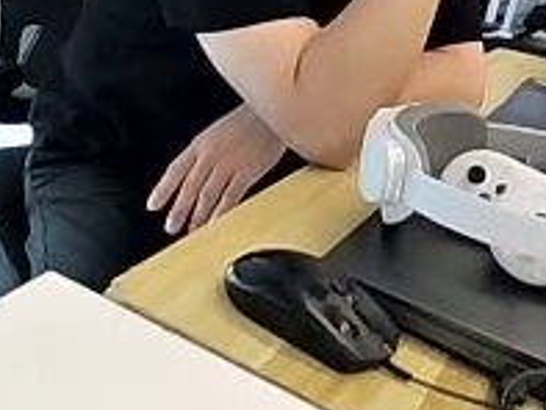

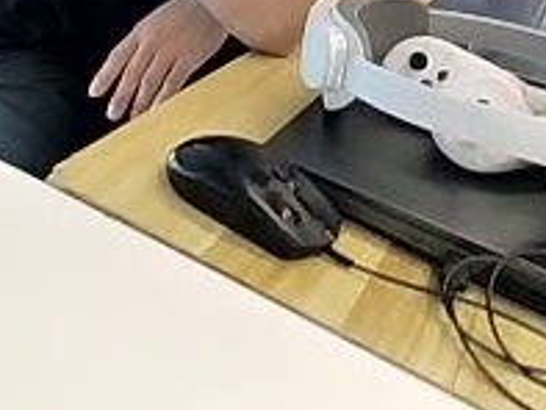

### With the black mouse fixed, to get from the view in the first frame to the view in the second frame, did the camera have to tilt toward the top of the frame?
No

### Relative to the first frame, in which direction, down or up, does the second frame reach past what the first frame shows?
Down

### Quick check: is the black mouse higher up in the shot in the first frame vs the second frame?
No

